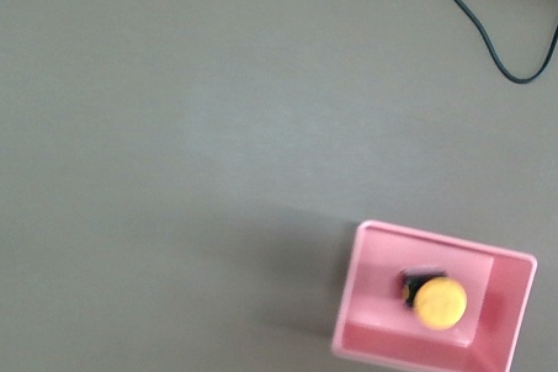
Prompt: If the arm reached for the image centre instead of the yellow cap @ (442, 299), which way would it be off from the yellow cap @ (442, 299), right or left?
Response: left

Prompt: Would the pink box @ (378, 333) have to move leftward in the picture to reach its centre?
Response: yes

